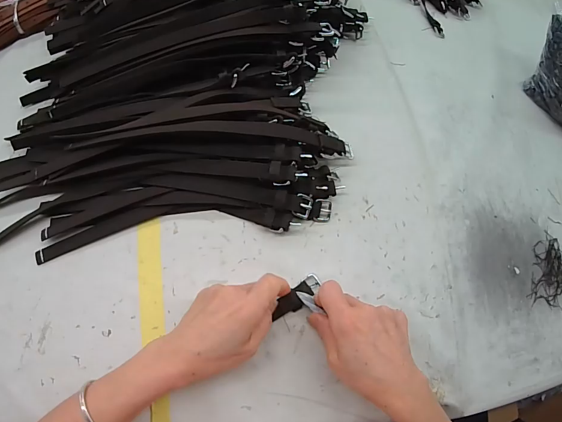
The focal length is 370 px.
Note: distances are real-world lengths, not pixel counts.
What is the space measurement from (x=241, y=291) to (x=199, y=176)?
0.135 m

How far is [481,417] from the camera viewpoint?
858mm

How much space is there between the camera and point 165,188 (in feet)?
1.181

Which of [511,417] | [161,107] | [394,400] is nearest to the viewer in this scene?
[394,400]

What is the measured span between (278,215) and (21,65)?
0.448 meters

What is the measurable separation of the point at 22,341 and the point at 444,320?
1.472 ft

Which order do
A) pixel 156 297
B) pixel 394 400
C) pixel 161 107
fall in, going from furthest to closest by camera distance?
1. pixel 161 107
2. pixel 156 297
3. pixel 394 400

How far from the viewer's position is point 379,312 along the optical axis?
0.295 m

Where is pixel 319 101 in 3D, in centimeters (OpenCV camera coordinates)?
(4.9, -13.5, 43.9)

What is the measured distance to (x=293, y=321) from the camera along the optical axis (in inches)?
13.25

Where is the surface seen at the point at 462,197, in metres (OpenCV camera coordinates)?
(0.230, -0.024, 0.428)

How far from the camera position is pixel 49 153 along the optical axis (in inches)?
13.66

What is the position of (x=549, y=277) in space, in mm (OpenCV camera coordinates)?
(384, 72, 414)

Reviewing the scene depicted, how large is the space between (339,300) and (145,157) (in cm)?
23.3

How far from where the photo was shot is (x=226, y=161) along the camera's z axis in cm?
36.3

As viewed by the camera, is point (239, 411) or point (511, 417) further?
point (511, 417)

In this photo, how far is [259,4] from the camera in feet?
1.256

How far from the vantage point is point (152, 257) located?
0.345 m

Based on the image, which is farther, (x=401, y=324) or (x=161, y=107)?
(x=161, y=107)

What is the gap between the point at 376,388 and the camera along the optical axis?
0.261 m

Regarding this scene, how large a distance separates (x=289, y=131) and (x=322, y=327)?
0.192 meters

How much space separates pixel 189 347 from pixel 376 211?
0.244 meters

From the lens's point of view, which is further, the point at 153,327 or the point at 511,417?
the point at 511,417
